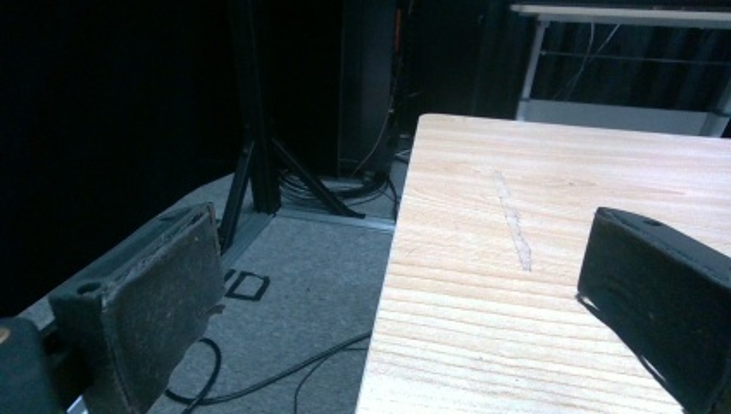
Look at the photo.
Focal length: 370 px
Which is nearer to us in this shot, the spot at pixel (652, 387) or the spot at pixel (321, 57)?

the spot at pixel (652, 387)

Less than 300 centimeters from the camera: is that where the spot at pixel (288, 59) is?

yep

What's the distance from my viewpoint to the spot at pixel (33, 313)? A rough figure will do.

92 centimeters

